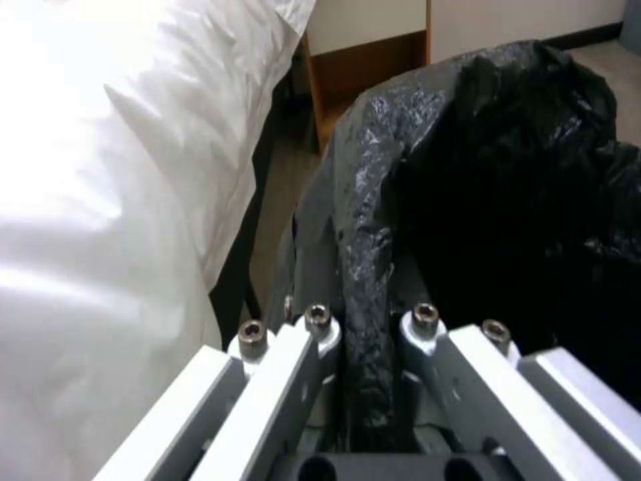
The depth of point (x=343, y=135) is 126 mm.
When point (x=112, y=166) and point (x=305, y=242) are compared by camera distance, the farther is point (x=112, y=166).
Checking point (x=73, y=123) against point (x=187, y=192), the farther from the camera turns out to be point (x=187, y=192).
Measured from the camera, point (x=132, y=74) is 274 mm away.
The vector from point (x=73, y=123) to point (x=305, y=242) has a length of 194 mm.
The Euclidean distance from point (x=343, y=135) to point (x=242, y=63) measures 483 mm.
